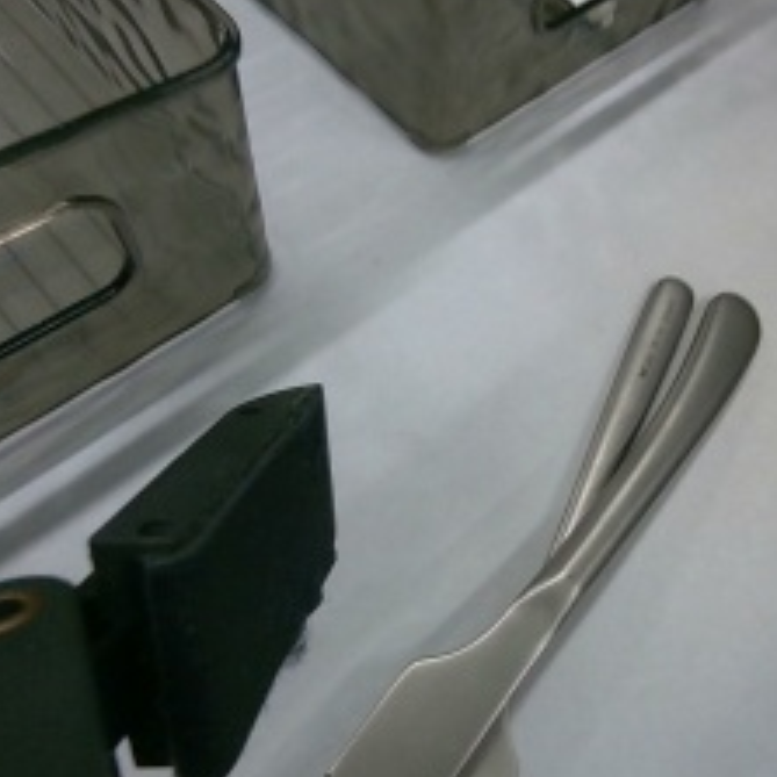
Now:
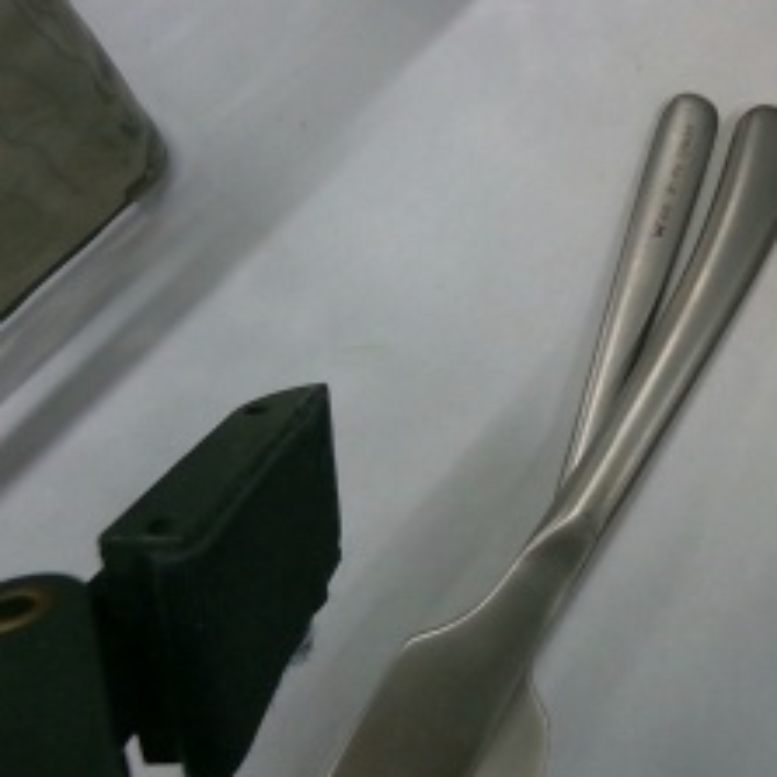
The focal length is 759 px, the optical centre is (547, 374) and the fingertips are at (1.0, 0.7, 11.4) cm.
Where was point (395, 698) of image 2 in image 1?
[394, 713]
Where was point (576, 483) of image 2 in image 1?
[564, 553]
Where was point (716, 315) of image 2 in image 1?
[684, 440]
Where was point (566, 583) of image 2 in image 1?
[548, 633]
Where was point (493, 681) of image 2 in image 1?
[482, 705]
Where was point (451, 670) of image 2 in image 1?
[447, 693]
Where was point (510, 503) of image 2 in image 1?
[505, 573]
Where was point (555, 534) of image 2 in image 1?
[545, 590]
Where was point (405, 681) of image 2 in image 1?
[405, 699]
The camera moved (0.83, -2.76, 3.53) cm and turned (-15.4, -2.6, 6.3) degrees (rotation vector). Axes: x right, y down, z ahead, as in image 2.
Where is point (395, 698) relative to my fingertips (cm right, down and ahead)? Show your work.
In image 1: (394, 713)
Lens distortion: small
With the camera's turn undone = (394, 713) rotated by (15.4, 2.6, -6.3) degrees = (464, 500)
Parallax in y = 500 − 698 = -198 px
Pixels from centre = 500 − 374 = 126 px
Depth = (focal length × move down − pixels from centre × move ahead) / parallax = (759 × (-2.76) − 126 × 3.53) / (-198) = (-2094.84 − 444.78) / (-198) = -2539.62 / (-198) = 12.8 cm
Right of the camera = (x − centre x) × depth / focal length = (395 − 547) × 12.8 / 759 = -2.6 cm
Down from the camera = (y − centre y) × depth / focal length = (698 − 374) × 12.8 / 759 = 5.5 cm
Offset = (right, down, depth) − fingertips = (-2.6, 5.5, 12.8) − (1.0, 0.7, 11.4) = (-3.6, 4.8, 1.4) cm
Between the fingers? no
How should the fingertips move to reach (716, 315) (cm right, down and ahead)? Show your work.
In image 1: (684, 440)
Lens distortion: small
With the camera's turn undone = (684, 440) rotated by (15.4, 2.6, -6.3) degrees = (718, 216)
Parallax in y = 216 − 315 = -99 px
Pixels from centre = 216 − 374 = -158 px
Depth = (focal length × move down − pixels from centre × move ahead) / parallax = (759 × (-2.76) − (-158) × 3.53) / (-99) = (-2094.84 − (-557.74)) / (-99) = -1537.1 / (-99) = 15.5 cm
Right of the camera = (x − centre x) × depth / focal length = (716 − 547) × 15.5 / 759 = 3.5 cm
Down from the camera = (y − centre y) × depth / focal length = (315 − 374) × 15.5 / 759 = -1.2 cm
Offset = (right, down, depth) − fingertips = (3.5, -1.2, 15.5) − (1.0, 0.7, 11.4) = (2.5, -1.9, 4.1) cm
Between the fingers? no
